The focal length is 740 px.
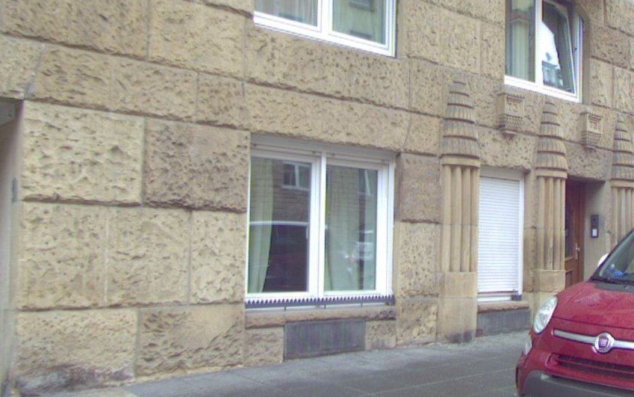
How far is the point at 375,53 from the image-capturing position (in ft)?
27.1

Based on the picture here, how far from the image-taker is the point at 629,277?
5.00 meters

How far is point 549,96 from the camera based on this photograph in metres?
10.2

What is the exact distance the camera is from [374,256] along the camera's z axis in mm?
8725

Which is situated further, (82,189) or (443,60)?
(443,60)

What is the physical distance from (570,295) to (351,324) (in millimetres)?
3612

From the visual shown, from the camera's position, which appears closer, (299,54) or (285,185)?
(299,54)

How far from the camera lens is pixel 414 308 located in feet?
27.9

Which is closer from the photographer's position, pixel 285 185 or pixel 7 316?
pixel 7 316

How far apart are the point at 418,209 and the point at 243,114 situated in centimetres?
249

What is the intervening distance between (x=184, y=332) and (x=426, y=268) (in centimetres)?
310

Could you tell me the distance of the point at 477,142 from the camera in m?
8.98

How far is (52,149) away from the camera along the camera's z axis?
616cm

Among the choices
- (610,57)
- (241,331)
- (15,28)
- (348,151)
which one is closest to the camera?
(15,28)

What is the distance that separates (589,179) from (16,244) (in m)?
8.52

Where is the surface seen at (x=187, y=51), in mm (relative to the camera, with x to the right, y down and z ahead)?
(-1165, -1282, 6893)

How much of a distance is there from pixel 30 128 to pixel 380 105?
372 centimetres

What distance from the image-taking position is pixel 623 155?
11141mm

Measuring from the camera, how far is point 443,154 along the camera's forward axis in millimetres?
8852

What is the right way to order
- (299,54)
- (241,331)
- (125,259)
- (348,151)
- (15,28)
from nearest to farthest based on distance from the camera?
(15,28)
(125,259)
(241,331)
(299,54)
(348,151)

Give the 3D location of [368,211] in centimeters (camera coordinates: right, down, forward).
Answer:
(64, 16, 892)

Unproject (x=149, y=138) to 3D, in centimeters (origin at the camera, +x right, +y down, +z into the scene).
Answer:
(-146, -50, 666)

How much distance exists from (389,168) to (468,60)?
5.86ft
